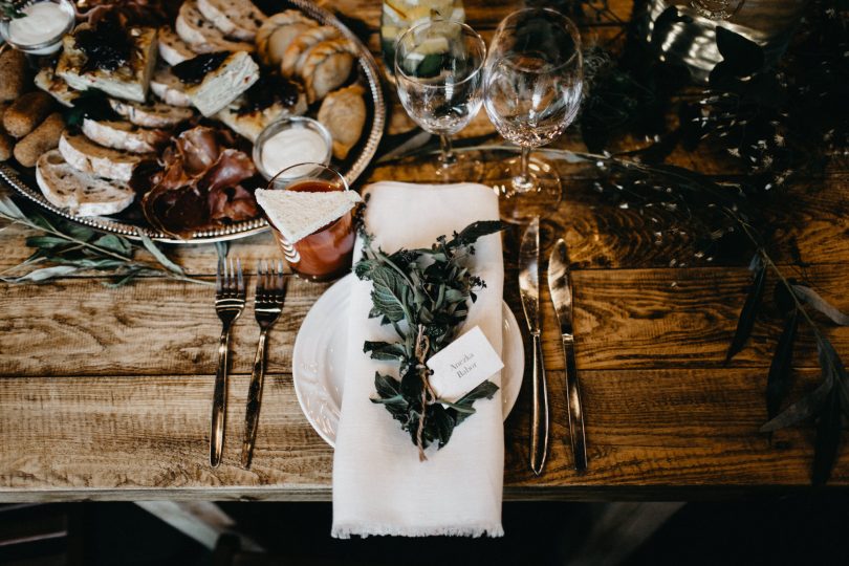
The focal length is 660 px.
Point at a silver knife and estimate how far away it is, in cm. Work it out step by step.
Position in the image: (534, 328)
Edges: (531, 221), (540, 473)
Size in the image = sqrt((540 - 531)^2 + (473 - 221)^2) = 252 px
Physical size ≈ 23.2 cm
Distance = focal length * physical size / size in the image = 660 * 23.2 / 252 = 60.8 cm
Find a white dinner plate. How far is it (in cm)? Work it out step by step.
Position in the image: (332, 362)
Edges: (292, 362), (523, 357)
Size in the image = sqrt((523 - 292)^2 + (362 - 357)^2) = 231 px
Physical size ≈ 20.0 cm
Distance = focal length * physical size / size in the image = 660 * 20.0 / 231 = 57.1 cm
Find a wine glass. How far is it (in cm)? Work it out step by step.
Position in the image: (531, 103)
Edges: (521, 222), (538, 8)
Size in the image = sqrt((538 - 521)^2 + (222 - 8)^2) = 215 px
Physical size ≈ 20.4 cm
Distance = focal length * physical size / size in the image = 660 * 20.4 / 215 = 62.6 cm
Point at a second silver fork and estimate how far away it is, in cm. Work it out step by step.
Position in the image: (226, 317)
Edges: (214, 465), (231, 260)
Size in the image = sqrt((231 - 214)^2 + (465 - 260)^2) = 206 px
Physical size ≈ 19.6 cm
Distance = focal length * physical size / size in the image = 660 * 19.6 / 206 = 62.8 cm
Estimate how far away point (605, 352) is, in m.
0.60
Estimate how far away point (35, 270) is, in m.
0.65
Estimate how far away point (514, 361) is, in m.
0.56
